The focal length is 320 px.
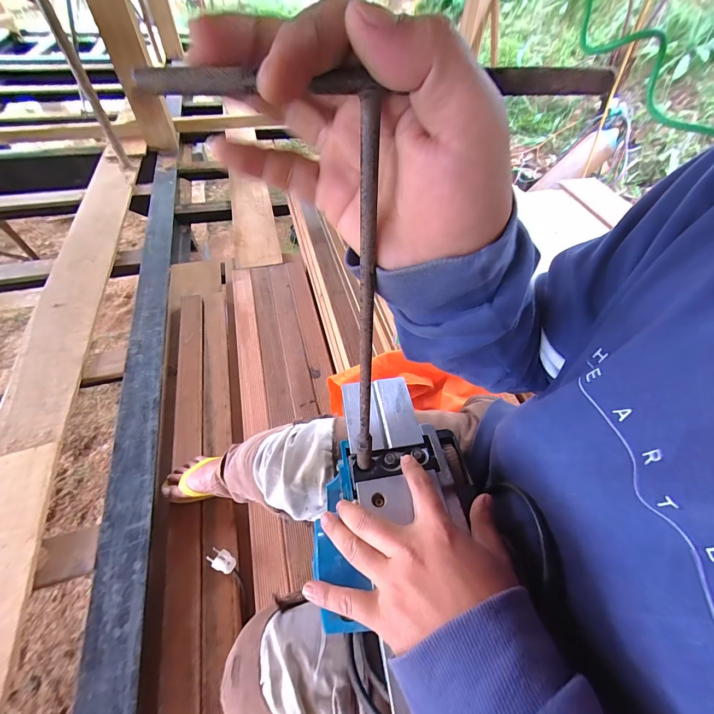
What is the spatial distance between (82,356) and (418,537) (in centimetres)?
110.7

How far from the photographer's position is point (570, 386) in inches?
9.24

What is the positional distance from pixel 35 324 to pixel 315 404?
89.5 cm

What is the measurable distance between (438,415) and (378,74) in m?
0.39

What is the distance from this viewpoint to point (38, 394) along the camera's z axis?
2.770ft

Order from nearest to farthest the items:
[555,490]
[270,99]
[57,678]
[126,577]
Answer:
[270,99] < [555,490] < [126,577] < [57,678]

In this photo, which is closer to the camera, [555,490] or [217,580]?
[555,490]

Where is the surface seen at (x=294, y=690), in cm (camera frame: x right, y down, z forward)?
(-5.3, 28.4, 27.4)

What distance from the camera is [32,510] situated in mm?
677

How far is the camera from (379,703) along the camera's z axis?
0.773 feet

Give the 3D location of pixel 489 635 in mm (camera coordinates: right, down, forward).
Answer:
(73, 155, 180)

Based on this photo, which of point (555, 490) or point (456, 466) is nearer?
point (555, 490)

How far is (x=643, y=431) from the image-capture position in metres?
0.19

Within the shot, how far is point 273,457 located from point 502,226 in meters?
0.35

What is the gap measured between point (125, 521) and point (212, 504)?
0.17 m

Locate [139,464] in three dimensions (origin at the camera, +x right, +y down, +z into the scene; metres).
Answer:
(-0.514, 0.254, 0.764)

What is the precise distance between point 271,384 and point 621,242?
85.7 centimetres

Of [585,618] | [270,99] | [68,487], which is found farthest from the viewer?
[68,487]

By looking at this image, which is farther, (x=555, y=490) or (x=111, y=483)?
(x=111, y=483)

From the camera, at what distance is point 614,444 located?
20.9 centimetres

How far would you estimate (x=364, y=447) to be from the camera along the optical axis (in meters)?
0.29

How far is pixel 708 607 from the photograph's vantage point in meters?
0.15

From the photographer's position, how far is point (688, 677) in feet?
0.51
